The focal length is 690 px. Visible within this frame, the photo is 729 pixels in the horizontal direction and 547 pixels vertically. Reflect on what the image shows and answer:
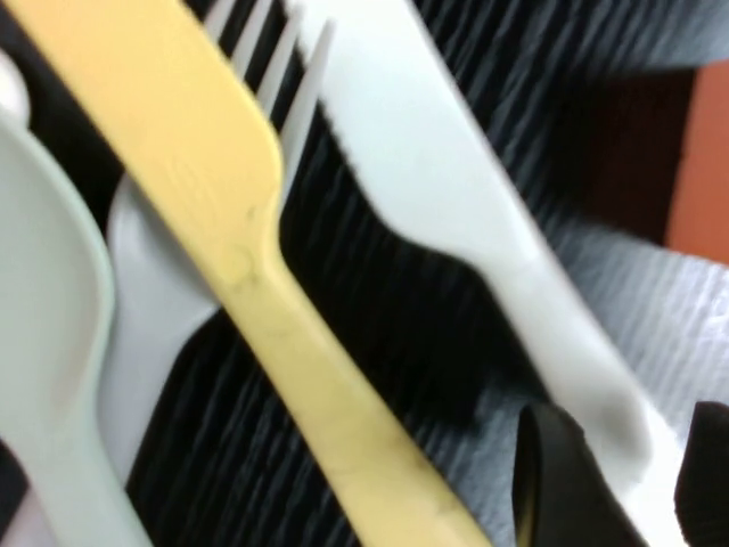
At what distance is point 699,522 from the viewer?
0.109 m

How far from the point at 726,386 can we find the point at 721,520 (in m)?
0.046

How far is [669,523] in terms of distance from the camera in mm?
138

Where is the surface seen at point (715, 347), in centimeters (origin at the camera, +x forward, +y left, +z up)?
(14.0, -7.2, -1.3)

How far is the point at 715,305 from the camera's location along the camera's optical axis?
0.454 feet

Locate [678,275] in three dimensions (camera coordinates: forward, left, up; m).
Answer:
(0.136, -0.063, 0.001)

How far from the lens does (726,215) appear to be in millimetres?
125

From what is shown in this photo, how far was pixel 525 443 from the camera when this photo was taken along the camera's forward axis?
0.337 ft

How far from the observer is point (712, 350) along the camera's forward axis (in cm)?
14.0

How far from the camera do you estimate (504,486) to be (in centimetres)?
14.2

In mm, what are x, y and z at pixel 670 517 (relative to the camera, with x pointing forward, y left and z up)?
(138, -62, -47)

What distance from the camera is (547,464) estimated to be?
89mm

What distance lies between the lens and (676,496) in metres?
0.118
